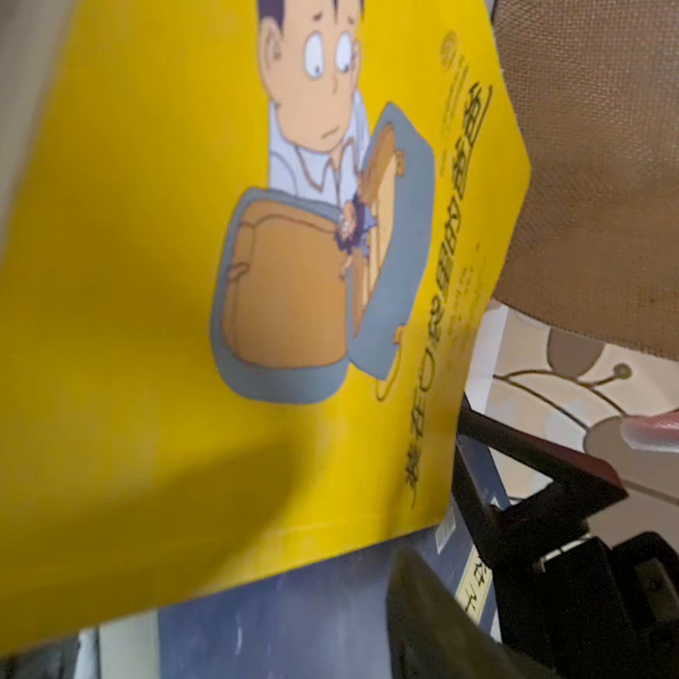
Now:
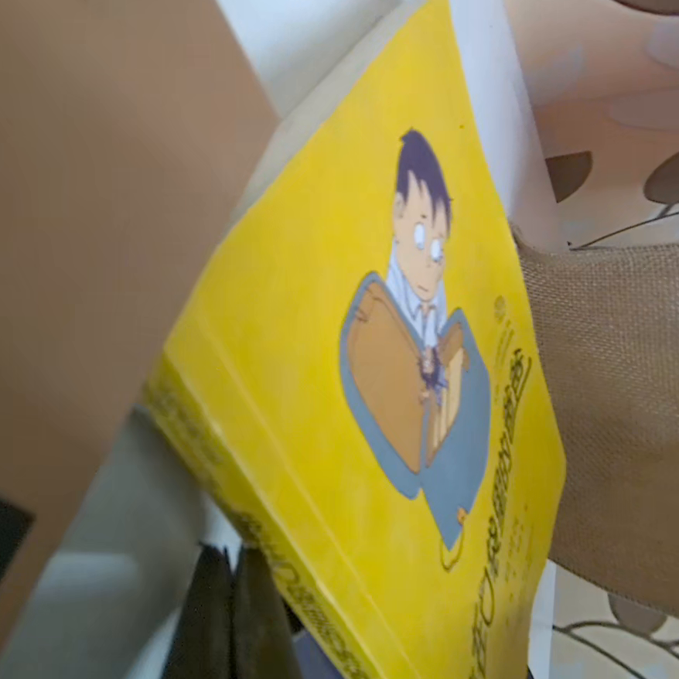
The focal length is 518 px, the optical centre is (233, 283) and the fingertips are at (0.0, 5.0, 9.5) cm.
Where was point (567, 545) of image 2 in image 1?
[516, 289]
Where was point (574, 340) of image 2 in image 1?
[559, 84]
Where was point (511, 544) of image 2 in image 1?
[457, 295]
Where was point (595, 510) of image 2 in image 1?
[549, 257]
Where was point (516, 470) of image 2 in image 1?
[466, 217]
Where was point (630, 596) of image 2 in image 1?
[569, 328]
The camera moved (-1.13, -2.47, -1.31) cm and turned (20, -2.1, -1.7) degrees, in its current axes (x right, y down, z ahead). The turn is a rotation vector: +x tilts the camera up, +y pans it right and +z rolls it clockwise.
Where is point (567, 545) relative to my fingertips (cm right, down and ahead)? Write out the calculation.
Match in image 1: (516, 289)
Lens distortion: small, but non-square pixels can throw off triangulation
Depth ≈ 26.1 cm
Right of the camera ≈ 16.8 cm
Down from the camera ≈ 12.4 cm
From the fingertips = (right, down, depth) - fingertips = (16.8, 12.4, 26.1) - (0.0, 5.0, 9.5) = (16.8, 7.4, 16.6) cm
Between the fingers? no
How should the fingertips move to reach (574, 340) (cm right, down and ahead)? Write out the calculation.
Match in image 1: (559, 84)
Lens distortion: small, but non-square pixels can throw off triangulation
Depth ≈ 28.5 cm
Right of the camera = (x - centre x) × depth / focal length = (574 - 233) × 28.5 / 518 = 18.8 cm
Down from the camera = (y - centre y) × depth / focal length = (340 - 283) × 28.5 / 518 = 3.1 cm
From the fingertips = (right, down, depth) - fingertips = (18.8, 3.1, 28.5) - (0.0, 5.0, 9.5) = (18.8, -1.9, 19.0) cm
Between the fingers? no
